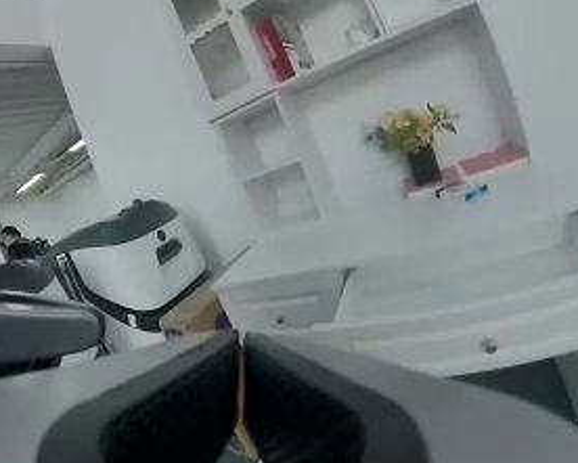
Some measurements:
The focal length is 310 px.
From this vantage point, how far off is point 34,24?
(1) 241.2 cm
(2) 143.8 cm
(2)
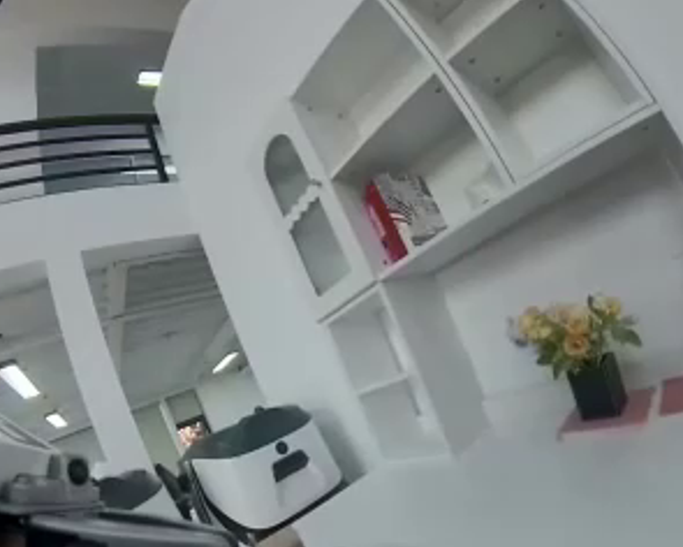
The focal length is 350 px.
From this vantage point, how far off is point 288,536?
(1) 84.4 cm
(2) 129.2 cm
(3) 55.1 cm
(1)
